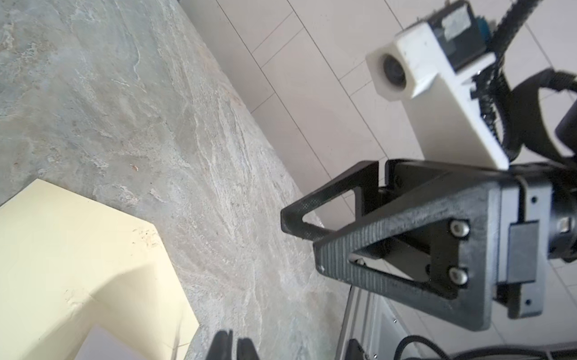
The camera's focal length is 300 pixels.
depth of the surface at (312, 180)
In centimetres, please.
74.0 centimeters
What's the distance from my viewpoint to the surface at (213, 344)? In centimetres, please.
8.4 centimeters
how far apart the surface at (69, 206) and the surface at (111, 256)
In centimetres, please.
6.2 centimeters
Tell me the distance between the camera and the surface at (6, 215). In centimetres, please.
22.1 centimeters
what is distance of the surface at (189, 155) to the camera
In centimetres, please.
43.7 centimeters
depth from camera for the surface at (111, 256)
In centimetres, please.
27.9 centimeters
